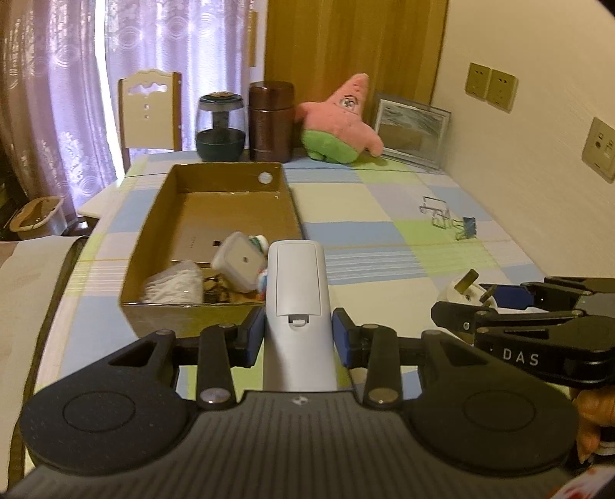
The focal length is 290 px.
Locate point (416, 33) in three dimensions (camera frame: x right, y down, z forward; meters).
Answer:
(0.322, -0.583, 0.588)

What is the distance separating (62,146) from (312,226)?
1.717 metres

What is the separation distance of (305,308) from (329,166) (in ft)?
1.900

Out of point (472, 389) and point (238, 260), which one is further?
point (238, 260)

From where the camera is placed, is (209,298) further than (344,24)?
No

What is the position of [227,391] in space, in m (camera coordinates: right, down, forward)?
(-0.018, 0.037, 0.063)

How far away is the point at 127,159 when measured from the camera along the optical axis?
1284mm

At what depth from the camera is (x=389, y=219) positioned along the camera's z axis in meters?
0.527

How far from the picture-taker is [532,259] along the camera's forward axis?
1.509ft

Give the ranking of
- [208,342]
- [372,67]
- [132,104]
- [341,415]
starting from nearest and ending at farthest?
[341,415]
[208,342]
[372,67]
[132,104]

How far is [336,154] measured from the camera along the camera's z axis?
66.5cm

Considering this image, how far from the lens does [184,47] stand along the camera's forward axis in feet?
3.765

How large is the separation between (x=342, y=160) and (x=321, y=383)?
0.624 metres

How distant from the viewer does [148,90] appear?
104.3cm

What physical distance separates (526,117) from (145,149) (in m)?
1.574

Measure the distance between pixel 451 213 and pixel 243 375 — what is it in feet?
1.725

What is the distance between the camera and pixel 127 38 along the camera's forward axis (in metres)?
0.990

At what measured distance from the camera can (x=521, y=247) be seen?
19.40 inches

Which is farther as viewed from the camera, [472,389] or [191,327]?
[191,327]

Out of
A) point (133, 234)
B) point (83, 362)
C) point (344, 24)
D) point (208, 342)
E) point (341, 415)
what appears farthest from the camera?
point (344, 24)

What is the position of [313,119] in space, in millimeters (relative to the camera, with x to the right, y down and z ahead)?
(32, -297, 640)

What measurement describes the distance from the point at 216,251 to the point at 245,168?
0.199 meters

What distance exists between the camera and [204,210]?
19.57 inches
